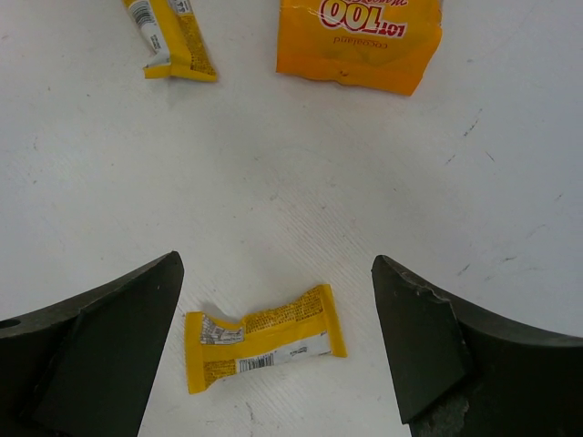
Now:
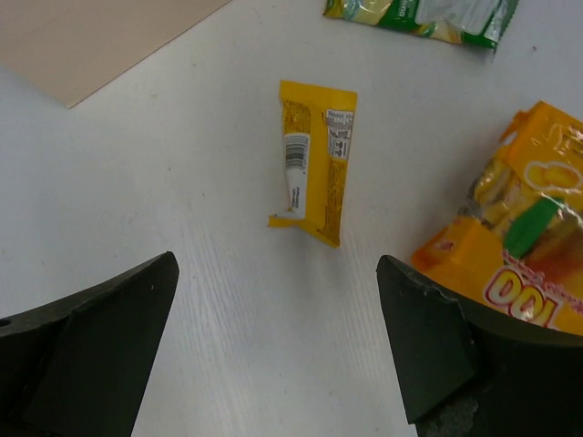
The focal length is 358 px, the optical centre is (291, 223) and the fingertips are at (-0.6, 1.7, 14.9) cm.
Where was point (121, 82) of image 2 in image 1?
out of view
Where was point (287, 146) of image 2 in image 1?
[133, 13]
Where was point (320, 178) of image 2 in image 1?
[171, 26]
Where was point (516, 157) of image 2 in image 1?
out of view
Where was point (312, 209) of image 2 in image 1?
[175, 47]
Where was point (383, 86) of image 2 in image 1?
out of view
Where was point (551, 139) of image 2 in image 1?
out of view
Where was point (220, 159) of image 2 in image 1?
[88, 60]
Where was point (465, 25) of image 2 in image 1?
out of view
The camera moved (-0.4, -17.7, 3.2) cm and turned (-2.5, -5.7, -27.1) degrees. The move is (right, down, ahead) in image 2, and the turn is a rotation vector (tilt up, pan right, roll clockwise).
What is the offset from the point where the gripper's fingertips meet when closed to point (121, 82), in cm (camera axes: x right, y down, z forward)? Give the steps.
In image 1: out of view, so can't triangulate
Estimated depth ≈ 31.5 cm
Right of the camera ≈ -15.2 cm
Down from the camera ≈ -12.6 cm
From the fingertips = (right, down, depth) - fingertips = (-15.2, -12.6, 31.5) - (-0.6, 1.7, 14.9) = (-14.6, -14.3, 16.6) cm
Would closing now pinch that exact spot? no
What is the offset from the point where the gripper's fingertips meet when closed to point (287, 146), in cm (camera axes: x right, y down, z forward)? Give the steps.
In image 1: (133, 13)
Lens distortion: small
With the camera's turn undone = (133, 13) rotated by (2.5, 5.7, 27.1) degrees = (284, -44)
Shift in y = -44 - 146 = -190 px
Pixels from centre = -44 - 223 = -267 px
Depth = (focal length * move down - pixels from centre * move ahead) / shift = (358 * (-17.7) - (-267) * 3.2) / (-190) = (-6336.6 - (-854.4)) / (-190) = -5482.2 / (-190) = 28.9 cm
Right of the camera = (x - centre x) * depth / focal length = (287 - 291) * 28.9 / 358 = -0.3 cm
Down from the camera = (y - centre y) * depth / focal length = (146 - 223) * 28.9 / 358 = -6.2 cm
From the fingertips = (right, down, depth) - fingertips = (-0.3, -6.2, 28.9) - (-0.6, 1.7, 14.9) = (0.3, -7.9, 14.0) cm
Would closing now pinch that exact spot? no
